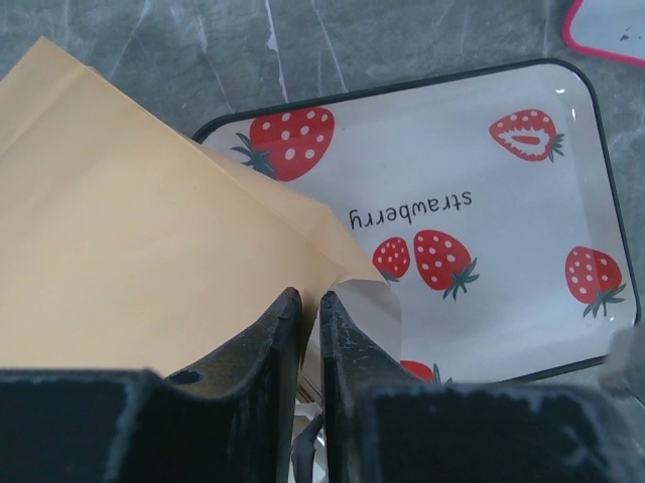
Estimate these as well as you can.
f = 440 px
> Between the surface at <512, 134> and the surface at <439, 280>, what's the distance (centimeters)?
Straight line: 14.3 centimeters.
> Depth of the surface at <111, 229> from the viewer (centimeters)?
It's about 27.8 centimeters away.
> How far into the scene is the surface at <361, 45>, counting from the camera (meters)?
The depth is 0.374 meters.
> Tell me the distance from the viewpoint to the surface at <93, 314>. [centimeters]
26.7 centimeters, roughly.
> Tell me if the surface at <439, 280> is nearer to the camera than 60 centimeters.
Yep
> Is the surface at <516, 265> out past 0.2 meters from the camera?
Yep
